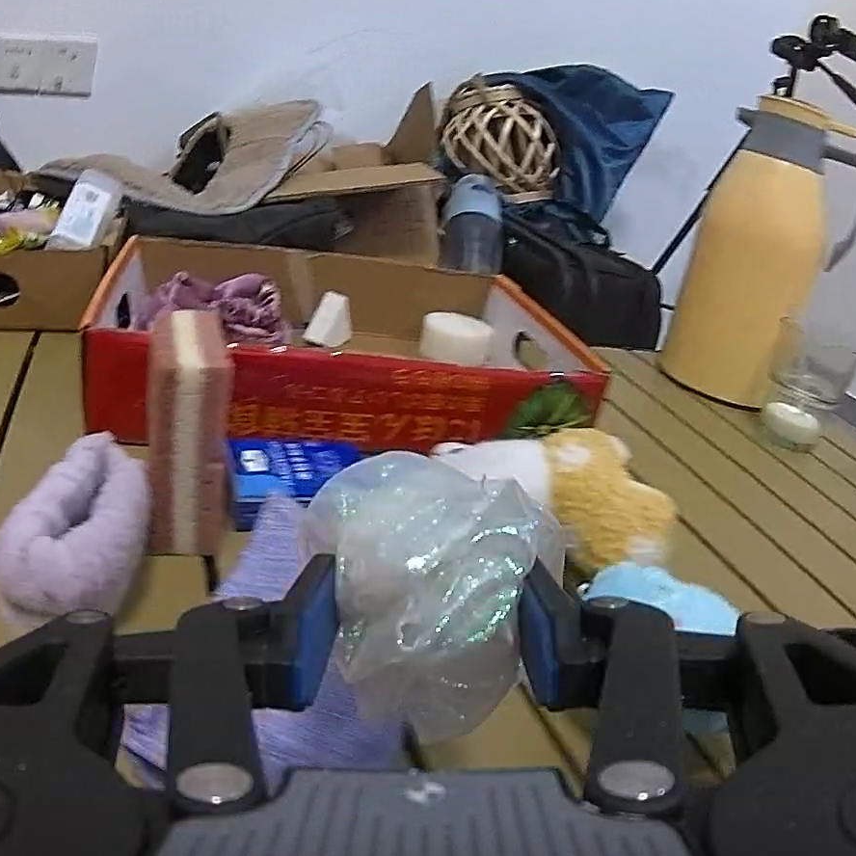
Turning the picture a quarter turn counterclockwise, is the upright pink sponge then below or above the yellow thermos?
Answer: Below.
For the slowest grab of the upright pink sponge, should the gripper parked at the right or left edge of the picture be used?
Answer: Right.
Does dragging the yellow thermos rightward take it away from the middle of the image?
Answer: Yes.
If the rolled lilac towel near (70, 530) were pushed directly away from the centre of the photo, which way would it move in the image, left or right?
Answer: Left.
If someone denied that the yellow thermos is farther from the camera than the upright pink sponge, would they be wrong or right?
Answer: Wrong.
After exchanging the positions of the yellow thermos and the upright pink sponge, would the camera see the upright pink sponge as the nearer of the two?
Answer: No.
